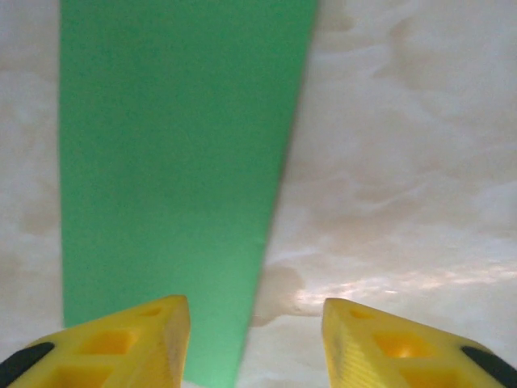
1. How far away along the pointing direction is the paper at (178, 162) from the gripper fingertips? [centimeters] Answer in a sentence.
Only counting the approach direction, the paper at (178, 162) is forward of the fingertip plane by 5.3 cm.
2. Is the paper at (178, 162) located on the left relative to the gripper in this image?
Yes
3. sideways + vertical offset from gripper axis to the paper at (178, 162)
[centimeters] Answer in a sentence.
The sideways and vertical offset from the gripper's axis to the paper at (178, 162) is 3.2 cm to the left and 2.8 cm up.
